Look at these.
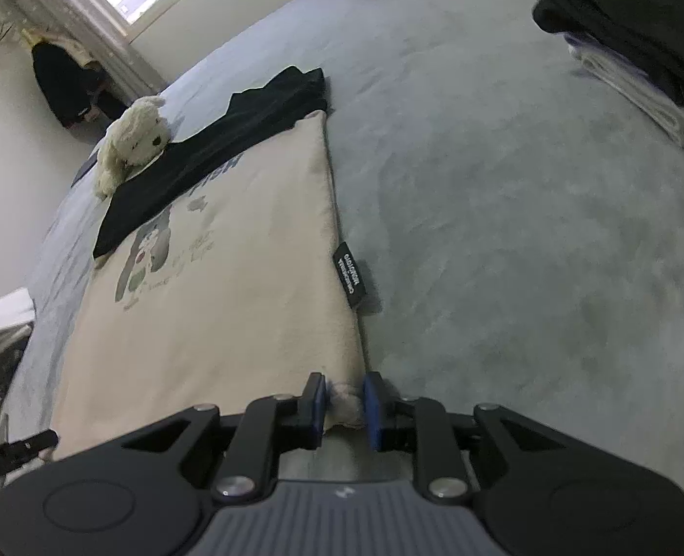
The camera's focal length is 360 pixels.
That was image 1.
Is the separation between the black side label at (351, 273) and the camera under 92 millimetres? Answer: No.
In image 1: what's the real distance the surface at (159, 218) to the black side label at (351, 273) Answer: ~310 millimetres.
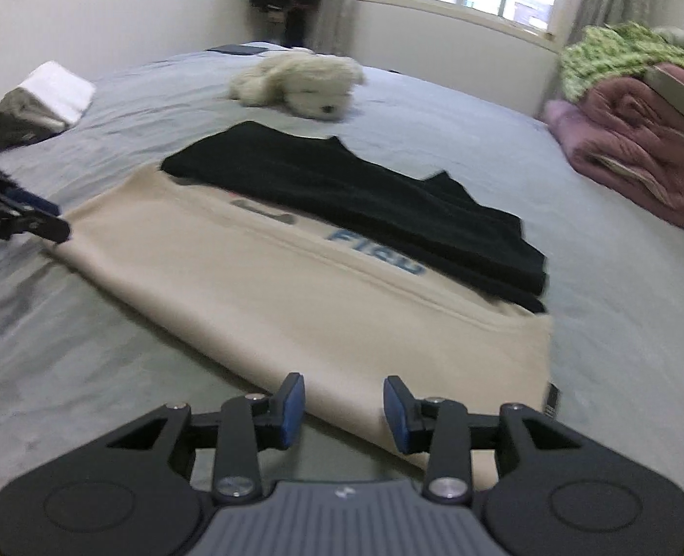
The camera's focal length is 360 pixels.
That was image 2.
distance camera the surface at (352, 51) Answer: ~2367 millimetres.
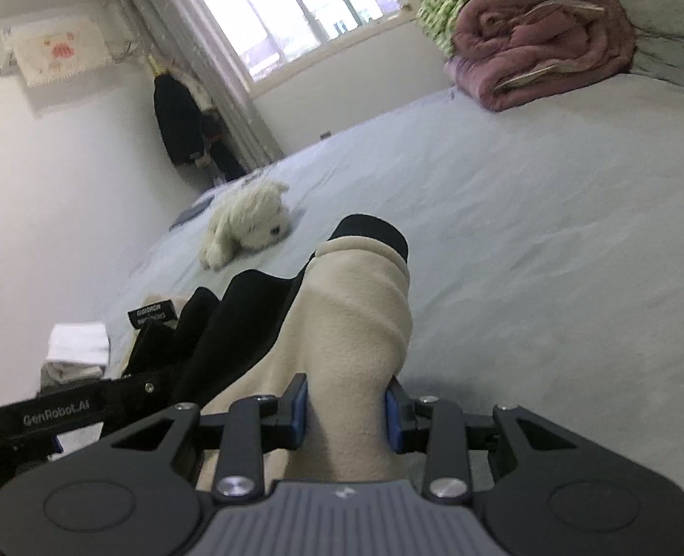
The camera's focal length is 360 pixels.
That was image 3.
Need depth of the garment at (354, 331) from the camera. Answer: ~133 millimetres.
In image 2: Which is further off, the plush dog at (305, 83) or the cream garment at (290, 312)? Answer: The plush dog.
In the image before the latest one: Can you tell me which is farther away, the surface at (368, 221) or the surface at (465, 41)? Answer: The surface at (465, 41).
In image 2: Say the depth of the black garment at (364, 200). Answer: ~338 millimetres.
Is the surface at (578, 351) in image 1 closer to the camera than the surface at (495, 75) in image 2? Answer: Yes.
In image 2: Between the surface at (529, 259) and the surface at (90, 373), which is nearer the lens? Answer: The surface at (90, 373).
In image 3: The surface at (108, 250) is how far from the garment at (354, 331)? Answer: ~2283 millimetres.
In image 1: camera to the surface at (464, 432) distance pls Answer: ~80 millimetres.
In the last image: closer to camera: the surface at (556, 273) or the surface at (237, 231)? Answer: The surface at (556, 273).
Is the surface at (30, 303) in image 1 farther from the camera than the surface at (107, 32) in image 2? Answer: No.
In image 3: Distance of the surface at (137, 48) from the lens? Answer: ~2215 millimetres.
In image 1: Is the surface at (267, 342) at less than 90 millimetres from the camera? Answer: No.
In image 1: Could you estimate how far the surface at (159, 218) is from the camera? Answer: ~395 millimetres.
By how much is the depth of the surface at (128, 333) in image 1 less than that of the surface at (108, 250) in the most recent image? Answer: 1602 millimetres.
